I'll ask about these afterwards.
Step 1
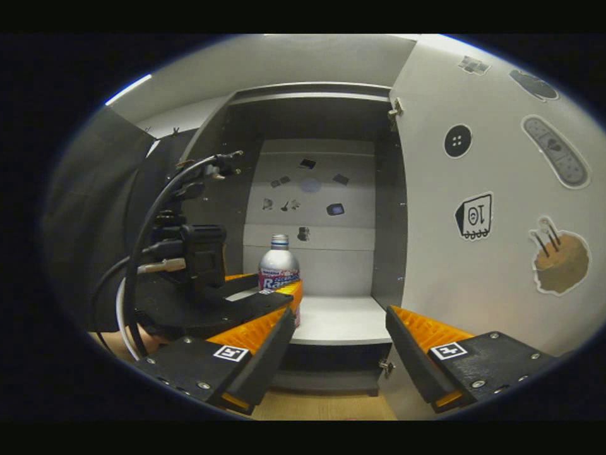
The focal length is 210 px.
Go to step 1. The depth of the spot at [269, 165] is 0.61 meters.
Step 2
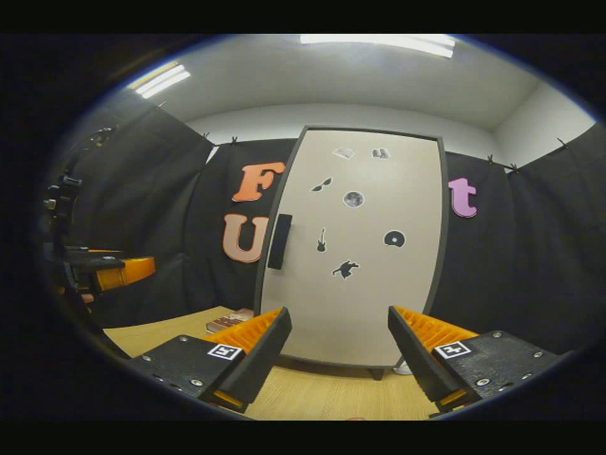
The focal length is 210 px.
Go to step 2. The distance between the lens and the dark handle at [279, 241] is 0.39 meters.
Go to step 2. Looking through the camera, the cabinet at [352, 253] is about 0.36 meters away.
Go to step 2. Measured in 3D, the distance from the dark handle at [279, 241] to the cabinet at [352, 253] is 0.14 meters.
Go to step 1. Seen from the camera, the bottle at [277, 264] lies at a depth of 0.31 meters.
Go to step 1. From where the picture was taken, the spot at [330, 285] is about 0.55 meters away.
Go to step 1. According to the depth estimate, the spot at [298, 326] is 0.32 meters from the camera.
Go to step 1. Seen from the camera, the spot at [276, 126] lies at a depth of 0.52 meters.
